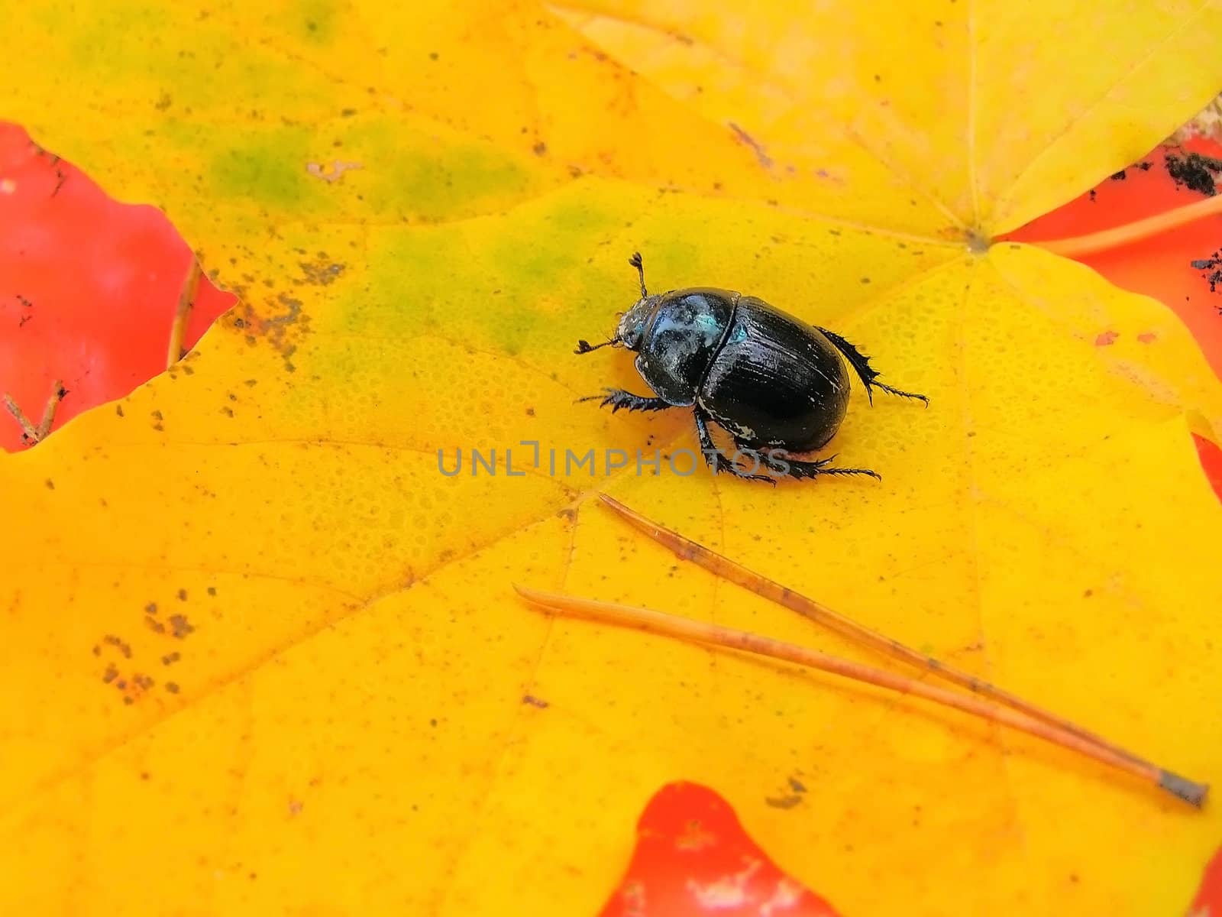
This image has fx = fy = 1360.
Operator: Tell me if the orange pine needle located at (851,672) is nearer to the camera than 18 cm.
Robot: Yes.
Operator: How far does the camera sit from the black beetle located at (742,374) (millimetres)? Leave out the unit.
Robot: 96
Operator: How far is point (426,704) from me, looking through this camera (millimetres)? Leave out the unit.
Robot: 75
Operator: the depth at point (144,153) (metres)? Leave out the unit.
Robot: 0.084
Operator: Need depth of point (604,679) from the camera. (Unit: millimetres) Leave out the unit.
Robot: 76
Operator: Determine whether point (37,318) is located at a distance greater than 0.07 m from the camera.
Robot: Yes.
